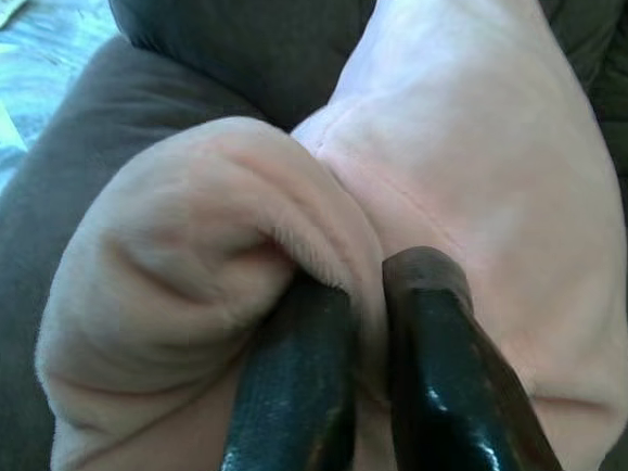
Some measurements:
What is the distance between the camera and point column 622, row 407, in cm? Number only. 11
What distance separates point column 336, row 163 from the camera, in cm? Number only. 11
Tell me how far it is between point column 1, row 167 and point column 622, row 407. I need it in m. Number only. 1.41
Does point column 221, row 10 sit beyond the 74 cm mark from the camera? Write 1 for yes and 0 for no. 0
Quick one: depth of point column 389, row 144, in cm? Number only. 12
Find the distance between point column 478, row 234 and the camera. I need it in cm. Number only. 11
